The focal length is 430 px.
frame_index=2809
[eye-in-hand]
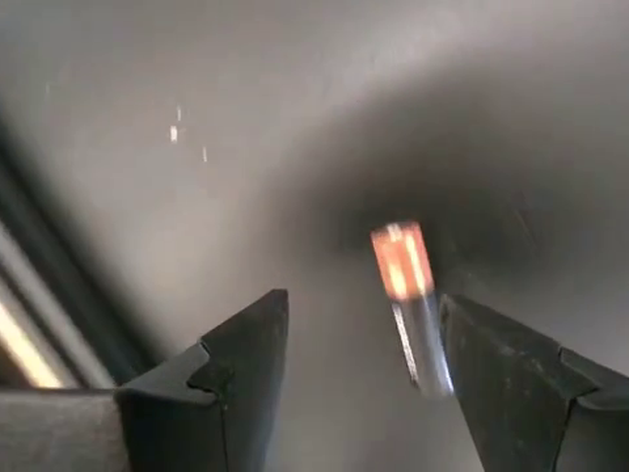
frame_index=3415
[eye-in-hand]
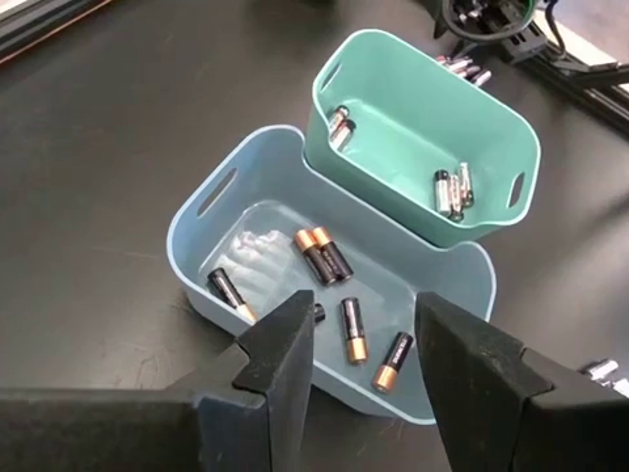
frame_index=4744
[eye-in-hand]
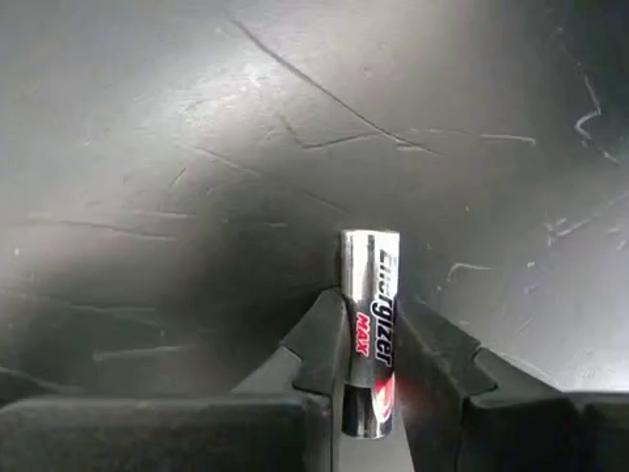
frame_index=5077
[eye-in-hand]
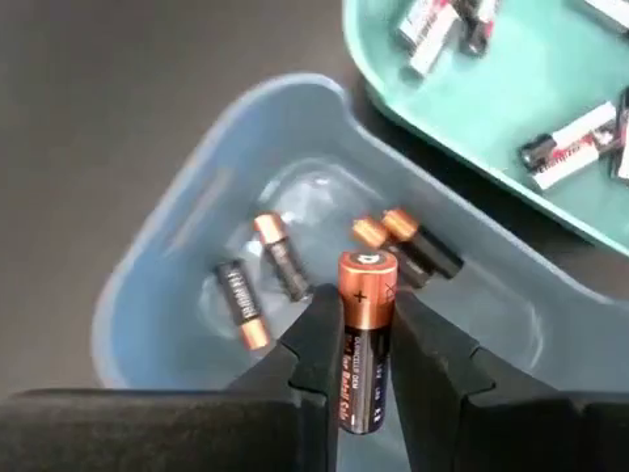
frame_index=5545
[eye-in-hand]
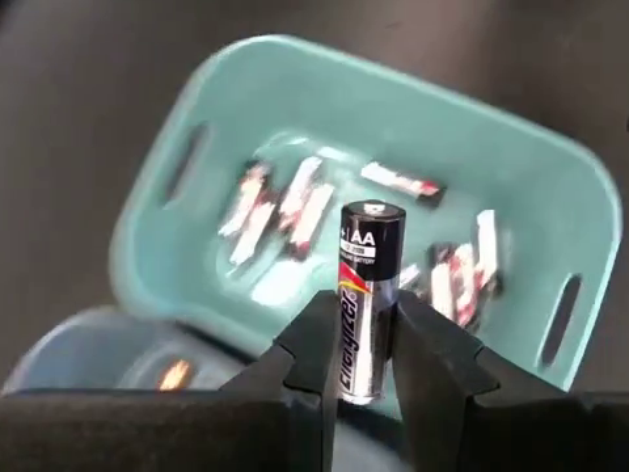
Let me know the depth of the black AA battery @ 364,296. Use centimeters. The picture puts the black AA battery @ 364,296 at a depth of 9.9 cm.
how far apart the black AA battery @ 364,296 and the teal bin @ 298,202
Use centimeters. The Euclidean distance from the black AA battery @ 364,296 to the teal bin @ 298,202 measures 16.5 cm.
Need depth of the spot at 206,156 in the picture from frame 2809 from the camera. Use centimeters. The distance from the camera to the spot at 206,156 in the picture from frame 2809 comes out to 13.3 cm.
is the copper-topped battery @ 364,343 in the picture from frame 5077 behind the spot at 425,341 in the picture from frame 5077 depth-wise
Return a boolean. True
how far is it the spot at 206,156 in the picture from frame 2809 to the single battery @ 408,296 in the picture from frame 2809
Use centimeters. Measured point to point, the spot at 206,156 in the picture from frame 2809 and the single battery @ 408,296 in the picture from frame 2809 are 7.4 cm apart.
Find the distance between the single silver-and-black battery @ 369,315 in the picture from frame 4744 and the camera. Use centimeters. The single silver-and-black battery @ 369,315 in the picture from frame 4744 is at a depth of 9.1 cm.
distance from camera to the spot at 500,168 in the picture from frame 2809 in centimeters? From where the picture was taken, the spot at 500,168 in the picture from frame 2809 is about 11.8 cm away.
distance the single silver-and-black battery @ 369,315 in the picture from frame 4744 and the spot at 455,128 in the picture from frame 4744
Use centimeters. The 3D distance between the single silver-and-black battery @ 369,315 in the picture from frame 4744 and the spot at 455,128 in the picture from frame 4744 comes to 4.8 cm.
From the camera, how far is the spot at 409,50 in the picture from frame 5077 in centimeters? The z-distance from the camera to the spot at 409,50 in the picture from frame 5077 is 22.2 cm.
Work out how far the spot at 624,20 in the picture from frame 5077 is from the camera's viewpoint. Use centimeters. The spot at 624,20 in the picture from frame 5077 appears at a camera distance of 21.2 cm.
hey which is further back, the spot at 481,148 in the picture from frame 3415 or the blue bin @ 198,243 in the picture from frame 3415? Of the pair the spot at 481,148 in the picture from frame 3415 and the blue bin @ 198,243 in the picture from frame 3415, the one farther out is the spot at 481,148 in the picture from frame 3415.
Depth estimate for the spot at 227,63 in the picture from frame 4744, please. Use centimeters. The range from the camera to the spot at 227,63 in the picture from frame 4744 is 8.9 cm.
